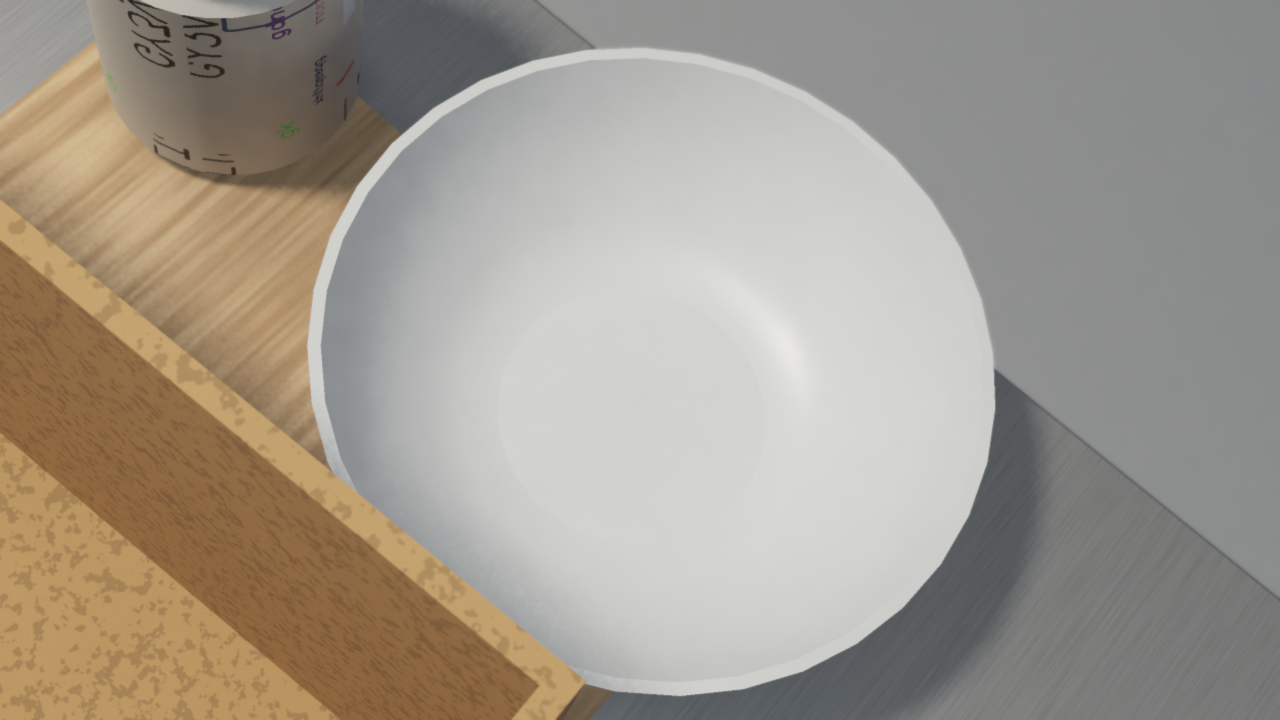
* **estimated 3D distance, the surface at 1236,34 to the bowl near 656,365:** 137.8 cm
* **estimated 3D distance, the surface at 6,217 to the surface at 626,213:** 21.7 cm
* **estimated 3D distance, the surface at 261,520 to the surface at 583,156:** 18.2 cm
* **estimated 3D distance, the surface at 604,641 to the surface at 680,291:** 10.6 cm
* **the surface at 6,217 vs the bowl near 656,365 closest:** The surface at 6,217
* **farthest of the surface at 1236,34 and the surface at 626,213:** The surface at 1236,34
